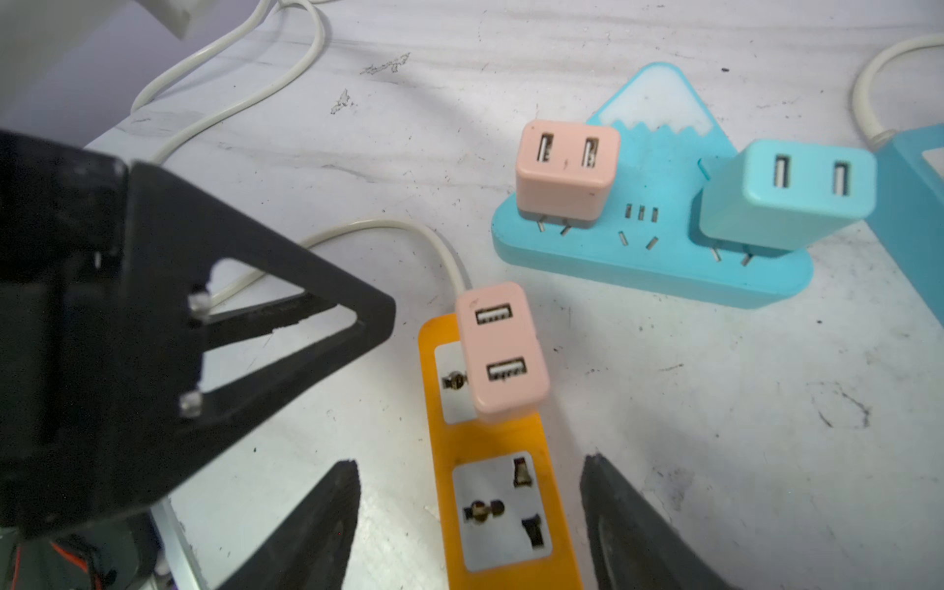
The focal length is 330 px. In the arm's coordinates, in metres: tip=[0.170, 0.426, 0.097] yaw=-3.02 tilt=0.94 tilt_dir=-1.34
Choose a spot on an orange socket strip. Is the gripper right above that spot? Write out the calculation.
Orange socket strip: pixel (470, 441)
Spot straight below the gripper: (480, 470)
Gap right in the picture ~ -0.004 m
Gap up in the picture ~ 0.011 m
Picture right, in the arm's axes = (cos(yaw), sin(yaw)) = (cos(-3.02), sin(-3.02)) = (-0.993, -0.121)
Picture up, in the arm's axes = (-sin(yaw), cos(yaw)) = (0.121, -0.993)
Move = gap right * picture right + gap up * picture up = -0.004 * (-0.993, -0.121) + 0.011 * (0.121, -0.993) = (0.005, -0.010) m
Target = tip + move = (0.170, 0.426) + (0.005, -0.010) = (0.175, 0.416) m
Distance to move = sqrt(0.005**2 + (-0.010)**2) = 0.011 m
Lined up (within 0.02 m)? 0.011 < 0.02, so yes
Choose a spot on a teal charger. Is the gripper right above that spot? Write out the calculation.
Teal charger: pixel (791, 191)
Spot straight below the gripper: (480, 470)
Gap right in the picture ~ 0.119 m
Gap up in the picture ~ 0.082 m
Picture right, in the arm's axes = (cos(yaw), sin(yaw)) = (cos(-3.02), sin(-3.02)) = (-0.993, -0.121)
Picture up, in the arm's axes = (-sin(yaw), cos(yaw)) = (0.121, -0.993)
Move = gap right * picture right + gap up * picture up = 0.119 * (-0.993, -0.121) + 0.082 * (0.121, -0.993) = (-0.108, -0.096) m
Target = tip + move = (0.170, 0.426) + (-0.108, -0.096) = (0.062, 0.330) m
Distance to move = sqrt((-0.108)**2 + (-0.096)**2) = 0.144 m
Lined up (within 0.02 m)? 0.144 >= 0.02, so no
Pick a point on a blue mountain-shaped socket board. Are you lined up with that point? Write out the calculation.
Blue mountain-shaped socket board: pixel (637, 250)
Spot straight below the gripper: (480, 470)
Gap right in the picture ~ 0.083 m
Gap up in the picture ~ 0.091 m
Picture right, in the arm's axes = (cos(yaw), sin(yaw)) = (cos(-3.02), sin(-3.02)) = (-0.993, -0.121)
Picture up, in the arm's axes = (-sin(yaw), cos(yaw)) = (0.121, -0.993)
Move = gap right * picture right + gap up * picture up = 0.083 * (-0.993, -0.121) + 0.091 * (0.121, -0.993) = (-0.071, -0.100) m
Target = tip + move = (0.170, 0.426) + (-0.071, -0.100) = (0.099, 0.326) m
Distance to move = sqrt((-0.071)**2 + (-0.100)**2) = 0.123 m
Lined up (within 0.02 m)? 0.123 >= 0.02, so no
